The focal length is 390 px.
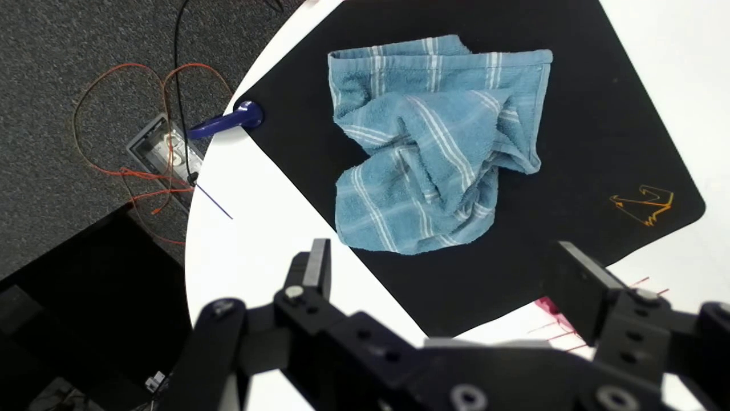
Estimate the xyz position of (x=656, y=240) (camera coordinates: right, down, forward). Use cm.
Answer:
(35.0, 4.2, 46.1)

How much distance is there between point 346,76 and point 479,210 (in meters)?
0.212

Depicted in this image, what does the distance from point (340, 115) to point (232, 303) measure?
33.8 centimetres

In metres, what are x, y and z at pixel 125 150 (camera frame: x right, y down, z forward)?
(-0.794, -0.183, 1.325)

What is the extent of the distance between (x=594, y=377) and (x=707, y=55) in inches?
18.01

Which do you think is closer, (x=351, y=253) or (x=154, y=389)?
(x=351, y=253)

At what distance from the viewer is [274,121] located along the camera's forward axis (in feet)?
1.496

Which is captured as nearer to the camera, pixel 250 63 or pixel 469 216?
pixel 469 216

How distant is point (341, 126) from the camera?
42.4cm

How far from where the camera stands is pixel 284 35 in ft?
1.371

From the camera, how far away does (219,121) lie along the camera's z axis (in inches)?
17.15

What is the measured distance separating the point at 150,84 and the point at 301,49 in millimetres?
1012

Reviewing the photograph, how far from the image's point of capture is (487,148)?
1.221 feet

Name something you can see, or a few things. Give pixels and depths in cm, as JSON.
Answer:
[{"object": "black mat", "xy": [593, 132], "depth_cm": 41.7}, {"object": "blue towel", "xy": [433, 149], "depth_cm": 37.1}, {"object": "white counter", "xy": [268, 228], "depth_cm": 52.2}]

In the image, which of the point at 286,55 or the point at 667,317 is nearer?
the point at 667,317

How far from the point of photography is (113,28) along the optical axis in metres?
1.154

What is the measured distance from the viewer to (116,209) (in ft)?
4.383

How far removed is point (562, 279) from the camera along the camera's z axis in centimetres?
14.3
